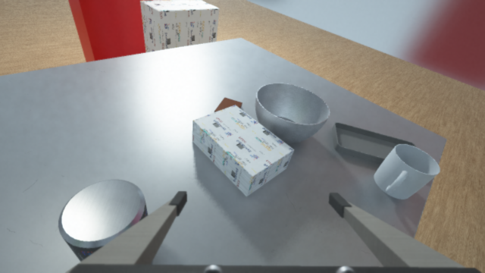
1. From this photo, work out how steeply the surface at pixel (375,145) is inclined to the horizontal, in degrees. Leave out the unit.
0
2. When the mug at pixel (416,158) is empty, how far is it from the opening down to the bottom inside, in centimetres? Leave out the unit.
7.5
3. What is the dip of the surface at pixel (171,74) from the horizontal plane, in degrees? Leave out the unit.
0
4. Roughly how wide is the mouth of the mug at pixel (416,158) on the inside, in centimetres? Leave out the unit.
7.5
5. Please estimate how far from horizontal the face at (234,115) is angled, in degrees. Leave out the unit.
0
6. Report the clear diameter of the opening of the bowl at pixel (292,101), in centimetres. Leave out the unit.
16.0
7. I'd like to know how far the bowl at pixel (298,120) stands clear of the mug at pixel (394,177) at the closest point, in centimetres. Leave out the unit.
13.4
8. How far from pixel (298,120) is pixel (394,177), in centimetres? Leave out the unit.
23.6
